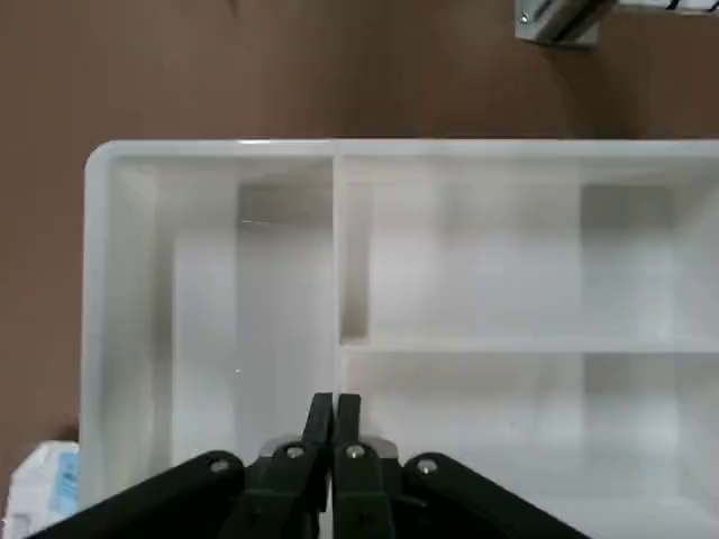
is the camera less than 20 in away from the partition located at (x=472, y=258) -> Yes
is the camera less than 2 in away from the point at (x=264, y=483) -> No
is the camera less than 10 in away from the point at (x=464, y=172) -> Yes
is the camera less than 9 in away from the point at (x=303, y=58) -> No
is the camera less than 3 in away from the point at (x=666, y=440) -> No
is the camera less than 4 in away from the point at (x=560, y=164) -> No
